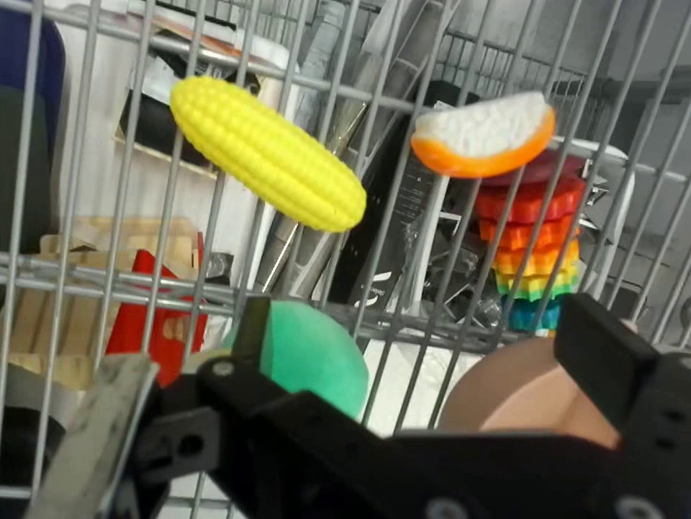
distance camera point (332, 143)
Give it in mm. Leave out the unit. 791
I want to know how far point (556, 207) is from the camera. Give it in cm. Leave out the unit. 67
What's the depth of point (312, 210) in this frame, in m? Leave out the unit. 0.22
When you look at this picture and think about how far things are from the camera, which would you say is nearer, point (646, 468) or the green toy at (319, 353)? point (646, 468)
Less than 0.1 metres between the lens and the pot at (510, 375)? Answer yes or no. No
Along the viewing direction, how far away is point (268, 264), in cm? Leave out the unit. 83
